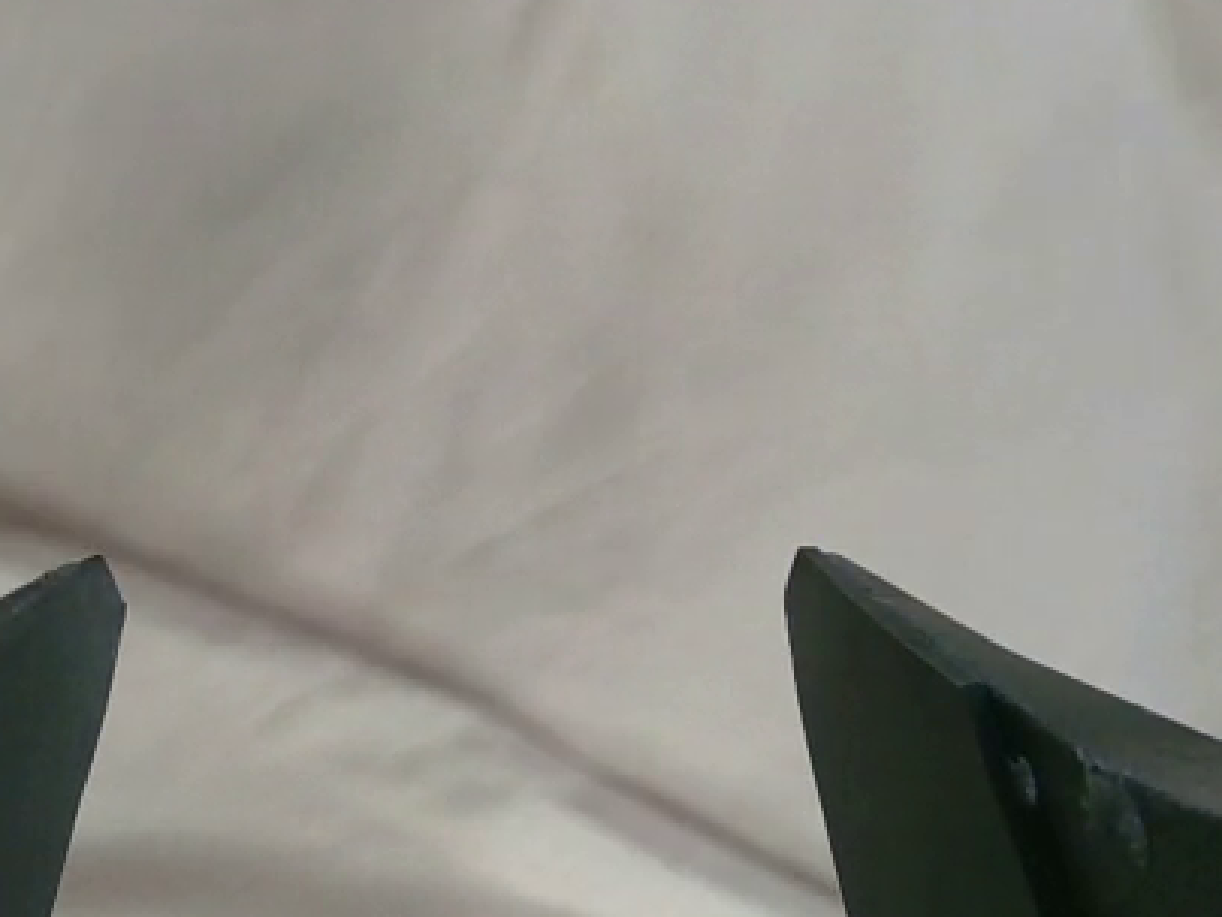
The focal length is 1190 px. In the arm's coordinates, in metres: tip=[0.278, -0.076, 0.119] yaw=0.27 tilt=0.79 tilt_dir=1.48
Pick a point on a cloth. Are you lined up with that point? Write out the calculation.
Cloth: pixel (466, 182)
Where the gripper would land if lowered straight down: (275, 453)
Offset right in the picture ≈ 0.043 m
Offset up in the picture ≈ 0.058 m
Picture right, in the arm's axes = (cos(yaw), sin(yaw)) = (cos(0.27), sin(0.27)) = (0.964, 0.267)
Picture up, in the arm's axes = (-sin(yaw), cos(yaw)) = (-0.267, 0.964)
Move = offset right × picture right + offset up × picture up = 0.043 × (0.964, 0.267) + 0.058 × (-0.267, 0.964) = (0.026, 0.067) m
New position = tip + move = (0.278, -0.076) + (0.026, 0.067) = (0.304, -0.009) m
Distance to move = √(0.026² + 0.067²) = 0.072 m
Lined up (within 0.02 m)? 0.072 ≥ 0.02, so no
